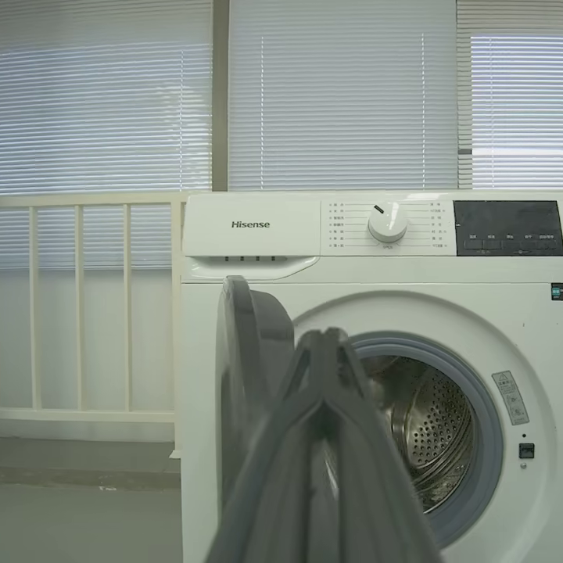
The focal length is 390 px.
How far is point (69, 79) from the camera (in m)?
1.317
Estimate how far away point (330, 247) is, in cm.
52.4
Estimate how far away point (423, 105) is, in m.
1.307
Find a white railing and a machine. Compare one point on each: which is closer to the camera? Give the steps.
White railing: at (30, 312), depth: about 125.8 cm
Machine: at (382, 235), depth: about 51.9 cm
Compare the depths: 51.9 < 125.8
Closer: machine
